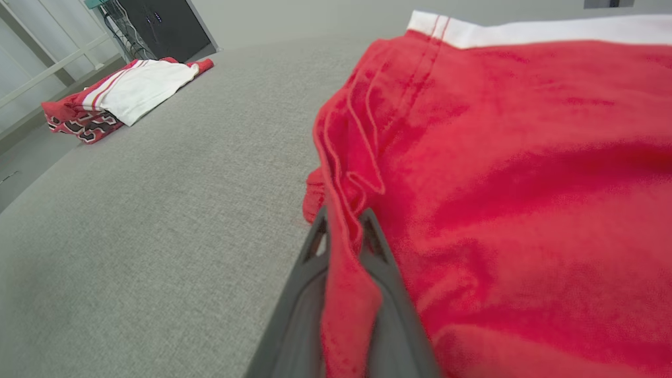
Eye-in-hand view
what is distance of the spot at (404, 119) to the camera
approx. 0.131 m
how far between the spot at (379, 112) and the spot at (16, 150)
approx. 3.205 m
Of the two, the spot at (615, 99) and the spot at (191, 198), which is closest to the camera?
the spot at (615, 99)
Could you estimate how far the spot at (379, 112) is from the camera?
approx. 0.133 m
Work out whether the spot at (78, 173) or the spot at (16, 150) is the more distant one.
the spot at (16, 150)
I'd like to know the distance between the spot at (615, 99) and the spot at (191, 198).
approx. 0.242 m
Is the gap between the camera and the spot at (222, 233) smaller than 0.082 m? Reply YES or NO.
NO
